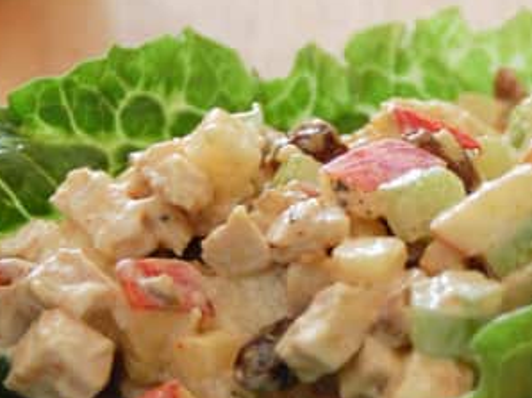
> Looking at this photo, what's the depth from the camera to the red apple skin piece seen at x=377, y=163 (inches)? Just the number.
19
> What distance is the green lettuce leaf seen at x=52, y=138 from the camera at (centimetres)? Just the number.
51
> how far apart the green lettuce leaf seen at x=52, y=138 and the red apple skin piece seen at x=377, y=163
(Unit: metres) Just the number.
0.06
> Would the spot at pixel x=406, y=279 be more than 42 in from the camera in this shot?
no
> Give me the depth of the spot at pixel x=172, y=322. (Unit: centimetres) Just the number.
46
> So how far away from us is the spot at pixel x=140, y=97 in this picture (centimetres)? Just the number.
52
